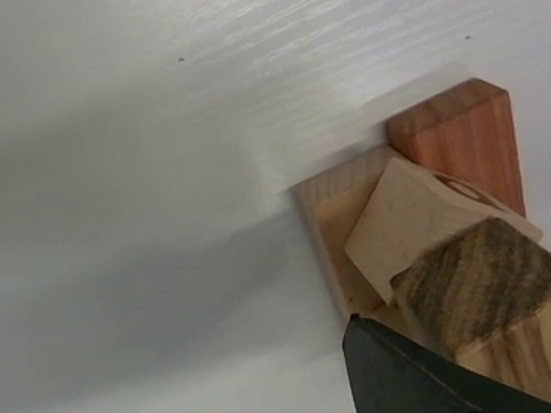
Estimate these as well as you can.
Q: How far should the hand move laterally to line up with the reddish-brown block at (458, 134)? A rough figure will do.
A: Right: 0.08 meters.
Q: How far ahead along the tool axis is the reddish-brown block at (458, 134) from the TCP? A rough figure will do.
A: Approx. 0.05 meters.
